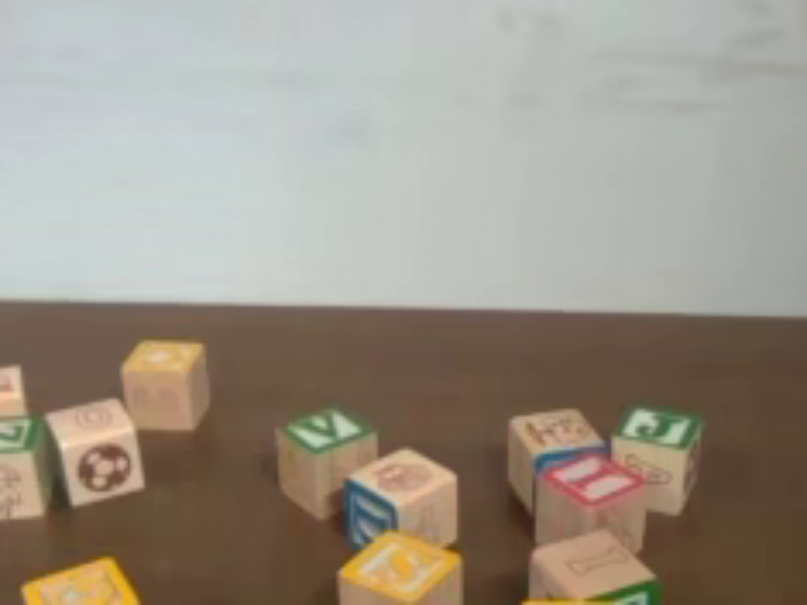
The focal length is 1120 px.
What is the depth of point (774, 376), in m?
0.551
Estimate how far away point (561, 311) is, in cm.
62.6
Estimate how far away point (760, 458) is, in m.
0.484
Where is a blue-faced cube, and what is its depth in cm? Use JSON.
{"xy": [403, 489], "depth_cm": 40.1}
